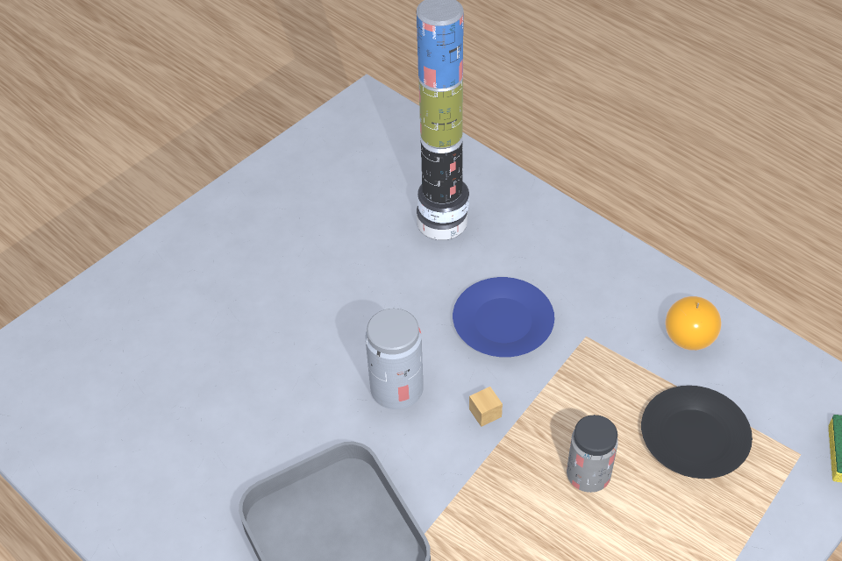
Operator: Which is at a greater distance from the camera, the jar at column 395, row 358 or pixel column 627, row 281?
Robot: pixel column 627, row 281
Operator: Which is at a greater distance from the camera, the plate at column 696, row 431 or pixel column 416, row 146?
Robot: pixel column 416, row 146
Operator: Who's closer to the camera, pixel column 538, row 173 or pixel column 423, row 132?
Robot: pixel column 423, row 132
